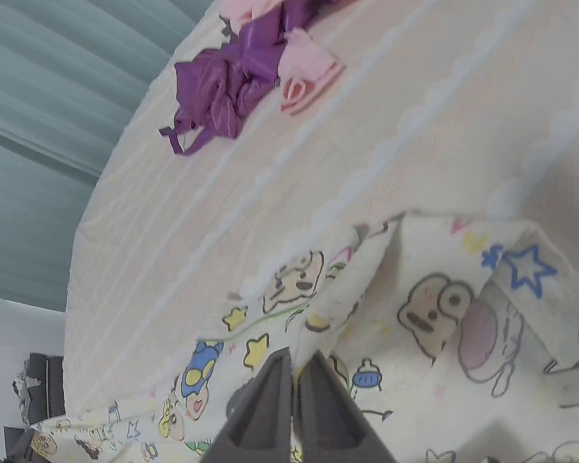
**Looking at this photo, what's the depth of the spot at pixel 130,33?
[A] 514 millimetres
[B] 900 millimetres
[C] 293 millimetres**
[B]

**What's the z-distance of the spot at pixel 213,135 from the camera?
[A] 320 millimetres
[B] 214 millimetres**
[A]

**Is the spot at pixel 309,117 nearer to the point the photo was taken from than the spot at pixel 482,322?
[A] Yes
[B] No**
[B]

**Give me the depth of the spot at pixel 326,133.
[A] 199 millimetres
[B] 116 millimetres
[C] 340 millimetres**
[A]

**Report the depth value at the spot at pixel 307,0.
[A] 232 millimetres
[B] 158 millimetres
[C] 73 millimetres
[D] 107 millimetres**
[A]

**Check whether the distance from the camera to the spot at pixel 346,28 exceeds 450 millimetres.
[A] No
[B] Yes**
[A]

